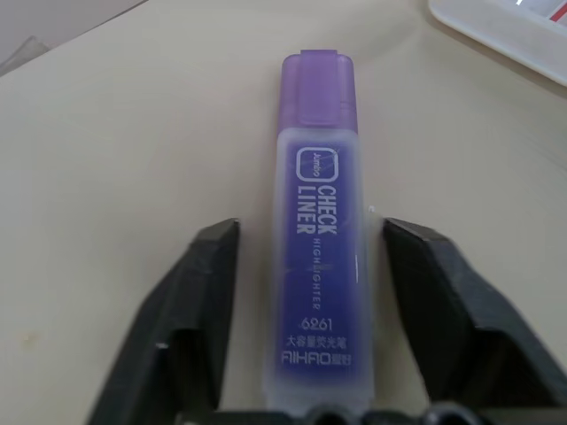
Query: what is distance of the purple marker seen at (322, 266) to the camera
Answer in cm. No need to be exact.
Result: 9cm
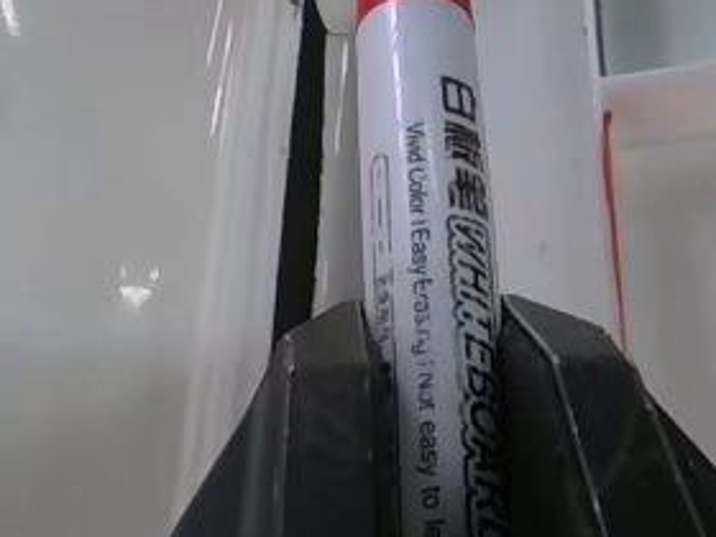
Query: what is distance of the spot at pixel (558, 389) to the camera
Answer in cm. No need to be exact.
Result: 8cm
